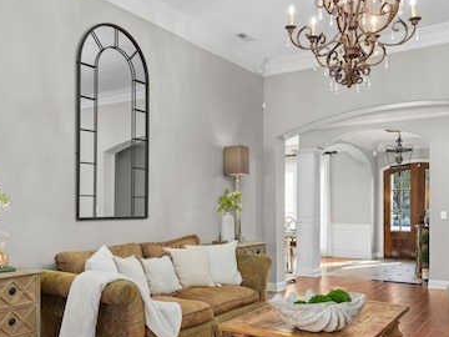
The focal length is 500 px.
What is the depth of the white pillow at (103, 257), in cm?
381.8
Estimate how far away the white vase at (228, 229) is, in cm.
591.4
